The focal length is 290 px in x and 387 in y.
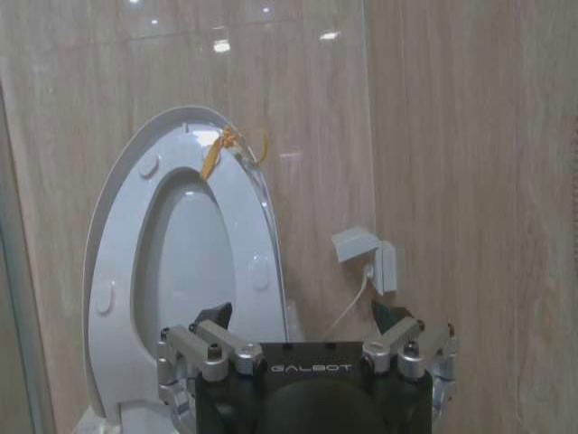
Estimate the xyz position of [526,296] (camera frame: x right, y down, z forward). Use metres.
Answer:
(0.305, 0.073, 0.375)

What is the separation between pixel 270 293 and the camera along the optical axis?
0.54 m

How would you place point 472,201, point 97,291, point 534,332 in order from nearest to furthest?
point 534,332, point 472,201, point 97,291

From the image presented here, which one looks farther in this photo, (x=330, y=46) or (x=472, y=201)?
(x=330, y=46)

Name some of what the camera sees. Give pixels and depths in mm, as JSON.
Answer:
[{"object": "raised lid", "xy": [185, 261], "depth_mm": 620}]

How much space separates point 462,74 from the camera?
18.55 inches

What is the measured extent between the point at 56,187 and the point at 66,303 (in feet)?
0.86

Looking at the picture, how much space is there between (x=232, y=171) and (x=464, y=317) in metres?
0.48

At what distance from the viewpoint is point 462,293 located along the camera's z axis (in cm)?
51.7

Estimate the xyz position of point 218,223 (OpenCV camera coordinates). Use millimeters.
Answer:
(-157, 4, 622)

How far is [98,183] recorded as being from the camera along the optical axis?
34.07 inches

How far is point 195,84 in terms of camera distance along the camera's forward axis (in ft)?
2.83

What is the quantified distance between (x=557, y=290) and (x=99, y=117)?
105.9 centimetres

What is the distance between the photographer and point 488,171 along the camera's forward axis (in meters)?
0.43

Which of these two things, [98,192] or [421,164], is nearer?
[421,164]

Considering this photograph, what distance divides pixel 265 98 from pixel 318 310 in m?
0.51

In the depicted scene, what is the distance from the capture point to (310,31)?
2.868 ft

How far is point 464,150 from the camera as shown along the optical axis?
483 mm
